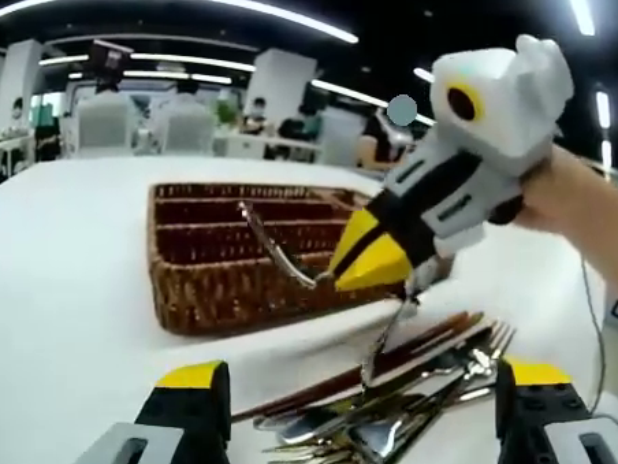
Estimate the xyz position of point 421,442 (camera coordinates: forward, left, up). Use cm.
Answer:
(12.3, -5.9, -11.9)

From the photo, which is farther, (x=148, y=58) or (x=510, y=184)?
(x=148, y=58)

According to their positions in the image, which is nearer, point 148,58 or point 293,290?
point 293,290

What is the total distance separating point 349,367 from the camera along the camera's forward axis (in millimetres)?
182

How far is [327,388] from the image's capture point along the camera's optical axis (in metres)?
0.161

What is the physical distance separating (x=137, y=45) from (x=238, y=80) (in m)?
1.857

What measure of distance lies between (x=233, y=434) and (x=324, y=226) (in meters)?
0.244

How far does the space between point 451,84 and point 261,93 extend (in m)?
4.080

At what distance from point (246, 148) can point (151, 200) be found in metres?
2.329

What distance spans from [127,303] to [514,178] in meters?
0.297

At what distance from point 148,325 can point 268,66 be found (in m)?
4.153

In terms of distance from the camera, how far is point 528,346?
0.682ft

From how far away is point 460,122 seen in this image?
0.477 feet

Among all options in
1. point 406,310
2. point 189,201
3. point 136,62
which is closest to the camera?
point 406,310

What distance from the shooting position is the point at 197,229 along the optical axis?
0.252 metres

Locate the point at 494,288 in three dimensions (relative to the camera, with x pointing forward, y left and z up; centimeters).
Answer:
(33.1, -24.9, -7.6)

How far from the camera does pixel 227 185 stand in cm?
38.8

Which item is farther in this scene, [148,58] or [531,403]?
[148,58]

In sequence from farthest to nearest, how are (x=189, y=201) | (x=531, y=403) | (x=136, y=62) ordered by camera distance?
(x=136, y=62), (x=189, y=201), (x=531, y=403)

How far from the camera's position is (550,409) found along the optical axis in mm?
51

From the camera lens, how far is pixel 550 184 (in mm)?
140

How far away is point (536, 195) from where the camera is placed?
0.486ft

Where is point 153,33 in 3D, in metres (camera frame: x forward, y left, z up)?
(3.015, 2.363, 2.827)
